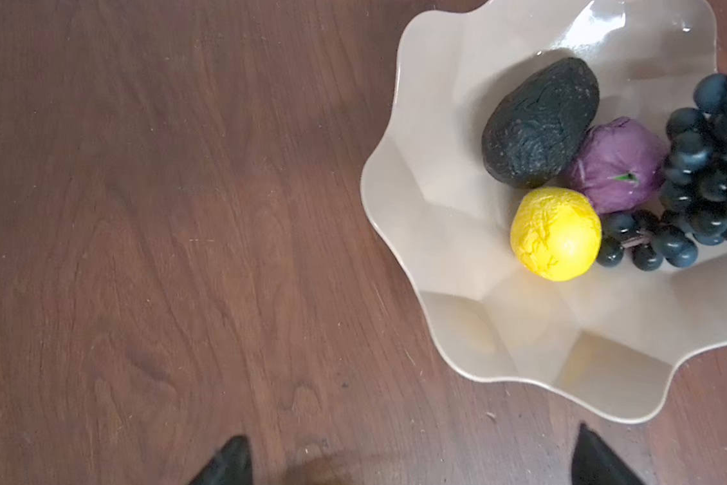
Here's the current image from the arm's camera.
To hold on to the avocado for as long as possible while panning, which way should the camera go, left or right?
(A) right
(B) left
A
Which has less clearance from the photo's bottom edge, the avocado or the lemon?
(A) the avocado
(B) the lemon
B
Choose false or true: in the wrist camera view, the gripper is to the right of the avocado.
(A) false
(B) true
A
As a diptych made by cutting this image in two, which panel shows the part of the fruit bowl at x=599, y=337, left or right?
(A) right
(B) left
A
